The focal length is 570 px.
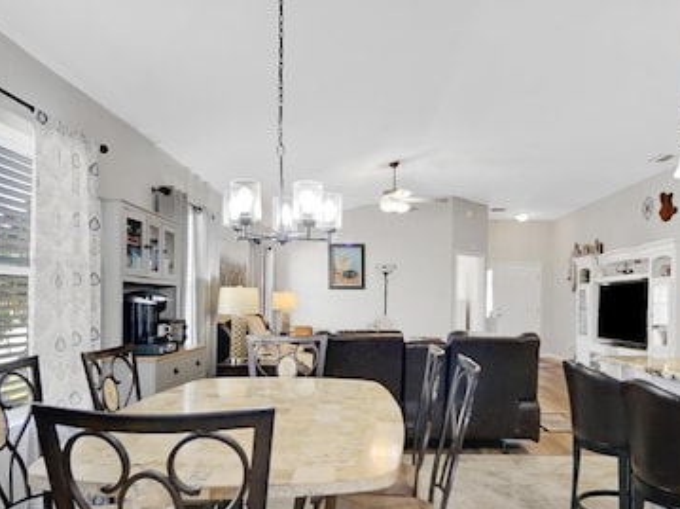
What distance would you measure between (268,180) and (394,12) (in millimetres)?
3956

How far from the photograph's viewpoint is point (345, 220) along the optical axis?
30.0 feet

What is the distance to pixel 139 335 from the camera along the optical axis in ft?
12.9

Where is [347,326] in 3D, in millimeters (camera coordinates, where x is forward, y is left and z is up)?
(8899, -153, -1158)

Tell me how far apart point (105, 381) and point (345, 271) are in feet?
22.4

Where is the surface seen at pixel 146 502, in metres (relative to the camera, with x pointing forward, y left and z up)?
(1.13, 0.38, -0.50)

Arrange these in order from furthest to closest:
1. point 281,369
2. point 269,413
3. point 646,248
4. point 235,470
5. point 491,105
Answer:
point 646,248, point 491,105, point 281,369, point 235,470, point 269,413

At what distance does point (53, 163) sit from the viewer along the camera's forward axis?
321 centimetres

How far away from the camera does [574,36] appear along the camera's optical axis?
347 cm

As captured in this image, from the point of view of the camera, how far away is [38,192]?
10.2ft

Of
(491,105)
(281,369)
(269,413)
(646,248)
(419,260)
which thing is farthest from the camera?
(419,260)

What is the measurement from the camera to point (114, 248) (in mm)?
3699

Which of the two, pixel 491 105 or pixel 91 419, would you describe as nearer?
pixel 91 419

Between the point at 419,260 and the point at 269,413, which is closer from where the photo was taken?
the point at 269,413

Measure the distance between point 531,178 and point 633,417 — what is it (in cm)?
558

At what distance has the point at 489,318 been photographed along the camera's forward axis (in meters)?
10.2

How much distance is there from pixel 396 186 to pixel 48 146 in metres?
5.27

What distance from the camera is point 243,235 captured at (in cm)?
297

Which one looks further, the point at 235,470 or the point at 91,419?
the point at 235,470

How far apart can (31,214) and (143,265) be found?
989 mm

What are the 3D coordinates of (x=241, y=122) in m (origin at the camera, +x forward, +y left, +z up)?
(4.67, 0.74, 1.01)

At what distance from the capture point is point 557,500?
3.09m

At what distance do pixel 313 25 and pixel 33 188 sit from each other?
1.71m
